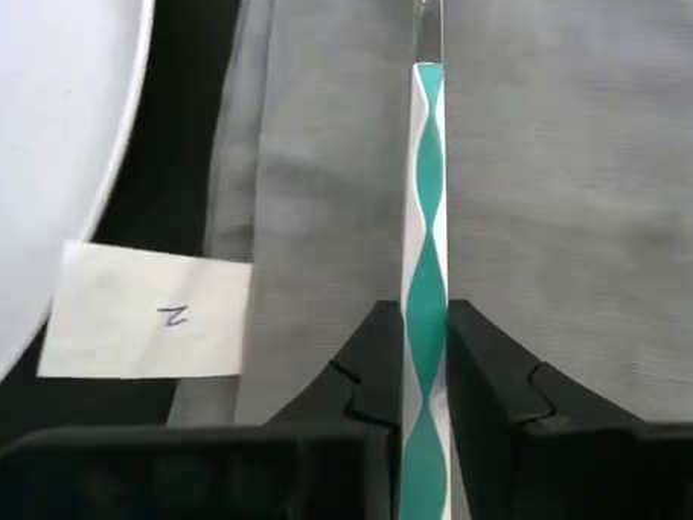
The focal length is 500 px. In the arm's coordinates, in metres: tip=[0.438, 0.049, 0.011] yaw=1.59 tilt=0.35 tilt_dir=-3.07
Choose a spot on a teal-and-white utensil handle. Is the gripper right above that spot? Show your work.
Teal-and-white utensil handle: at (425, 200)
Going straight down, the gripper lands at: (430, 320)
Error right in the picture ≈ -0.001 m
Error up in the picture ≈ 0.027 m
Picture right, in the arm's axes = (cos(yaw), sin(yaw)) = (cos(1.59), sin(1.59)) = (-0.019, 1.000)
Picture up, in the arm's axes = (-sin(yaw), cos(yaw)) = (-1.000, -0.019)
Move = error right * picture right + error up * picture up = -0.001 * (-0.019, 1.000) + 0.027 * (-1.000, -0.019) = (-0.027, -0.002) m
Target = tip + move = (0.438, 0.049) + (-0.027, -0.002) = (0.411, 0.047) m
Length of the move = sqrt((-0.027)^2 + (-0.002)^2) = 0.027 m
Lined up (within 0.02 m)? 0.027 >= 0.02, so no
